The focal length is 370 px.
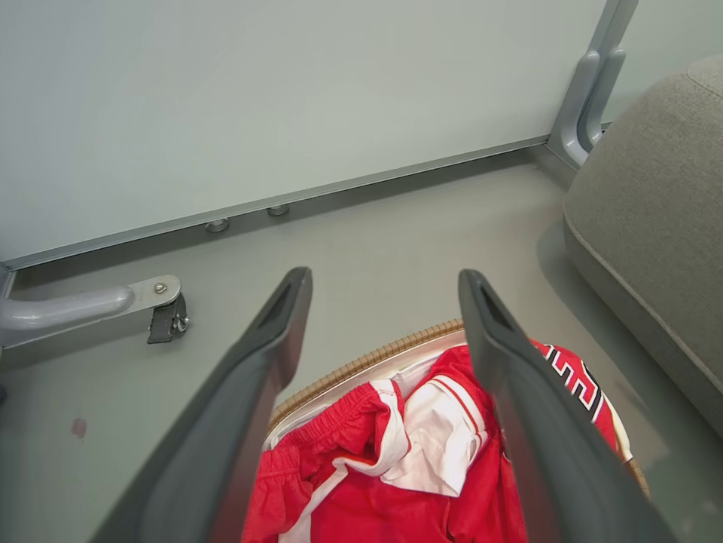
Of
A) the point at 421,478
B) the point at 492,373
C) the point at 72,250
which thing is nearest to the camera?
the point at 492,373

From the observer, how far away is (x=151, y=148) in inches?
18.16

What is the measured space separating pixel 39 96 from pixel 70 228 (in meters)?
0.189

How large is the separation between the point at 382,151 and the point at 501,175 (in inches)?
11.43

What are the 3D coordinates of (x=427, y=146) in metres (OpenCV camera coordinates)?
(0.115, -0.216, 0.624)

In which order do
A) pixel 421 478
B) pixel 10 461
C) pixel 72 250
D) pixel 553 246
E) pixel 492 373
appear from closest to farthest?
pixel 492 373 < pixel 421 478 < pixel 10 461 < pixel 72 250 < pixel 553 246

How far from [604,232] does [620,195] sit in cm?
5.2

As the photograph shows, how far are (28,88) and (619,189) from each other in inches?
25.68

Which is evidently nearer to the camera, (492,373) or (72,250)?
(492,373)

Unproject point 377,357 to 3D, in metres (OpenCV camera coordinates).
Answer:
(0.016, 0.079, 0.345)

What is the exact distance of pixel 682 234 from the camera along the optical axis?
353 millimetres

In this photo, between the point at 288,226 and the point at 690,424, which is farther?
the point at 288,226

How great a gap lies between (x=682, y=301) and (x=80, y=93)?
682 millimetres

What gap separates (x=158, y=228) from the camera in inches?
21.93

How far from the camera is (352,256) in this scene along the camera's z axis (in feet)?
2.004

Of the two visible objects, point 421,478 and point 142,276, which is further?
point 142,276

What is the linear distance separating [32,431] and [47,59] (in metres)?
0.427

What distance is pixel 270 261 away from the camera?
607 millimetres

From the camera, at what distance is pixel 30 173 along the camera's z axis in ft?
1.412

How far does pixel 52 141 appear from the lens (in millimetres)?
414

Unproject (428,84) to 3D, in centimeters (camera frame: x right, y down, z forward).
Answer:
(10.1, -27.9, 53.2)

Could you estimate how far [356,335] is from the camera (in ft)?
1.717

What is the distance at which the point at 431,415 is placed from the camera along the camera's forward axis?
0.327 meters
